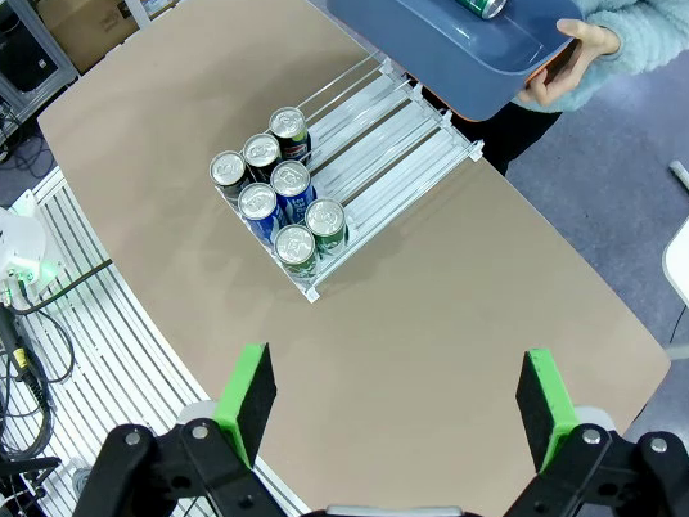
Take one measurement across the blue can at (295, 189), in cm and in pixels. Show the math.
Physical size ≈ 4.5 cm
Opposite edges: (278, 197), (310, 184)
Size in pixels = √((310 - 278)² + (197 - 184)²) = 35 px
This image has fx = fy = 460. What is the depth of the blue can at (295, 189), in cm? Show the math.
Depth = focal length · physical size / size in pixels = 460 · 4.5 / 35 = 59.1 cm
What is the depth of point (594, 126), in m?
1.867
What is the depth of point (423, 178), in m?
0.757
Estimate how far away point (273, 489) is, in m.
0.727
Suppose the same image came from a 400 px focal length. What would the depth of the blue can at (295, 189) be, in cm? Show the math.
Depth = focal length · physical size / size in pixels = 400 · 4.5 / 35 = 51.4 cm
